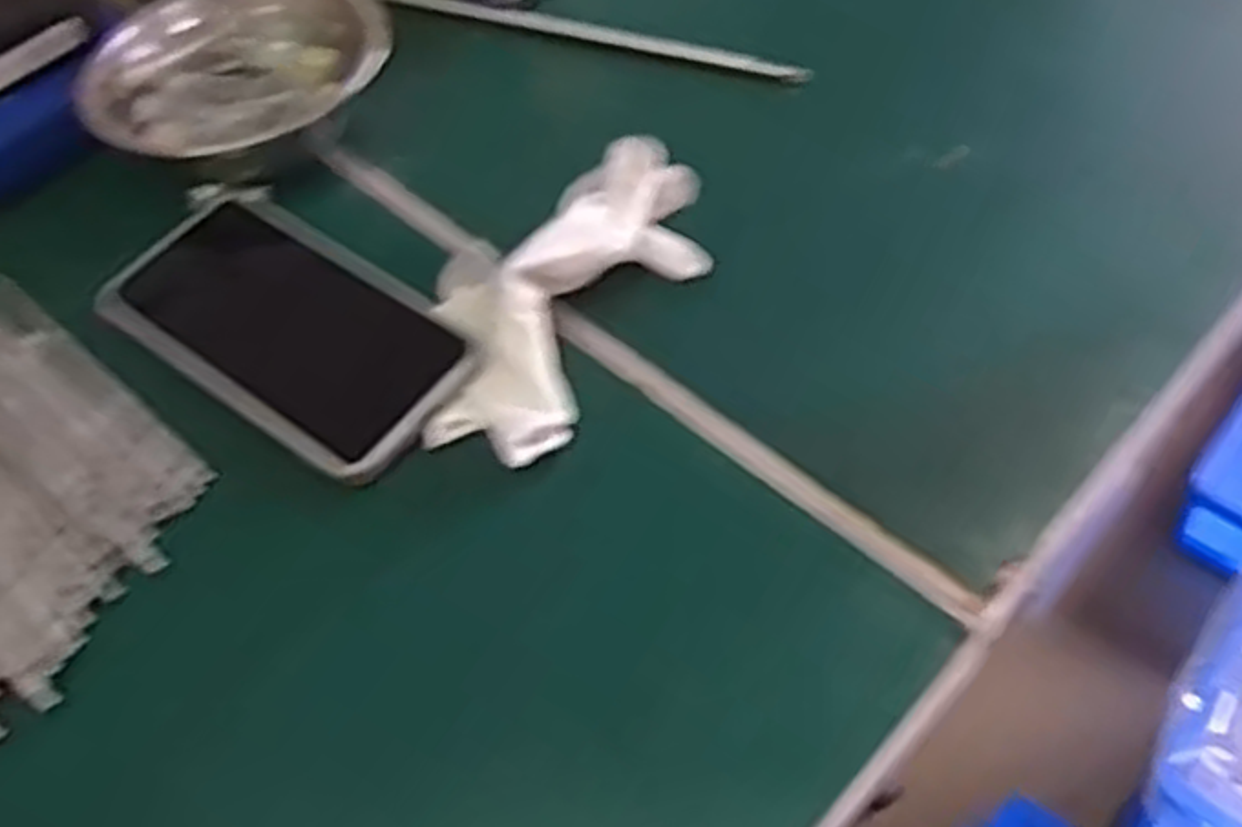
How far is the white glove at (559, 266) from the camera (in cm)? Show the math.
Edges: (667, 152), (423, 446)
Actual size ≈ 15.6 cm
Size in the image = √((667 - 423)² + (446 - 152)²) = 382 px
Focal length ≈ 1250 px
Depth = focal length × actual size / size in the image = 1250 × 15.6 / 382 = 51.0 cm
